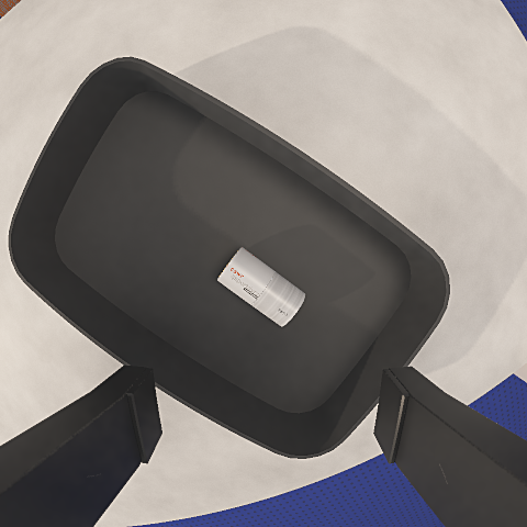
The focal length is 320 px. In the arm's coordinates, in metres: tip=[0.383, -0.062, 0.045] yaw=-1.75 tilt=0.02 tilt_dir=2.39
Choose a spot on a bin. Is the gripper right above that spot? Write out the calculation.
Bin: pixel (167, 234)
Spot straight below the gripper: (270, 311)
Offset right in the image: about -0.070 m
Offset up in the image: about 0.045 m
Image right, in the arm's axes = (cos(yaw), sin(yaw)) = (cos(-1.75), sin(-1.75)) = (-0.178, -0.984)
Image up, in the arm's axes = (-sin(yaw), cos(yaw)) = (0.984, -0.178)
Move = offset right * image right + offset up * image up = -0.070 * (-0.178, -0.984) + 0.045 * (0.984, -0.178) = (0.057, 0.061) m
New position = tip + move = (0.383, -0.062) + (0.057, 0.061) = (0.440, -0.001) m
Distance to move = sqrt(0.057^2 + 0.061^2) = 0.083 m
Lined up (within 0.02 m)? 0.083 >= 0.02, so no
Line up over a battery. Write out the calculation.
Battery: pixel (261, 287)
Spot straight below the gripper: (270, 311)
Offset right in the image: about -0.005 m
Offset up in the image: about 0.015 m
Image right, in the arm's axes = (cos(yaw), sin(yaw)) = (cos(-1.75), sin(-1.75)) = (-0.178, -0.984)
Image up, in the arm's axes = (-sin(yaw), cos(yaw)) = (0.984, -0.178)
Move = offset right * image right + offset up * image up = -0.005 * (-0.178, -0.984) + 0.015 * (0.984, -0.178) = (0.016, 0.002) m
New position = tip + move = (0.383, -0.062) + (0.016, 0.002) = (0.399, -0.060) m
Distance to move = sqrt(0.016^2 + 0.002^2) = 0.016 m
Lined up before moving (within 0.02 m)? 0.016 < 0.02, so yes
